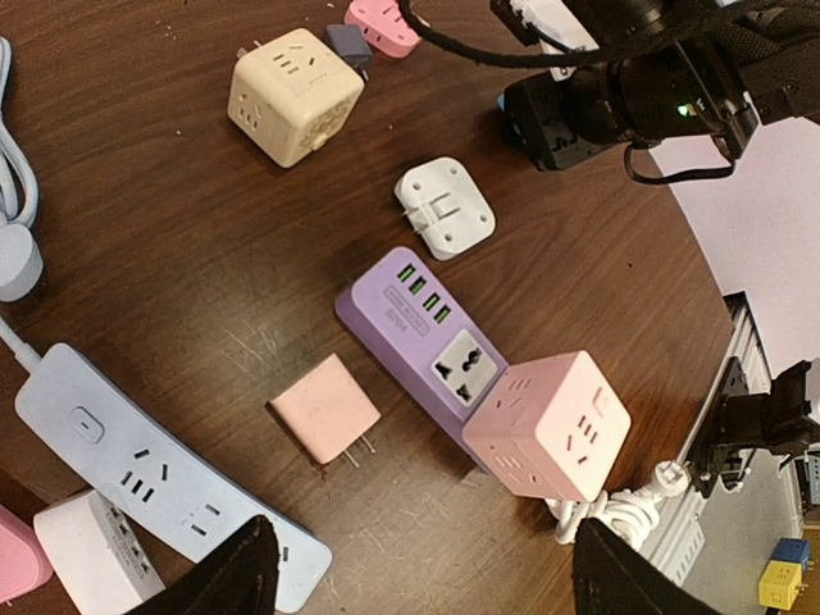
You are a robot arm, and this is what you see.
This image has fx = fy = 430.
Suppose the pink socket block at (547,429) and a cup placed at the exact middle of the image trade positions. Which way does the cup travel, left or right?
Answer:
right
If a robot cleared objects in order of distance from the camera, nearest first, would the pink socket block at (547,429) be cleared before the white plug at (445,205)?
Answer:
yes
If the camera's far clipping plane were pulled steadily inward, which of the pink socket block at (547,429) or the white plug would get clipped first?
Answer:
the white plug
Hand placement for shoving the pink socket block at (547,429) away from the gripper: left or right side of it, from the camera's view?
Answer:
left
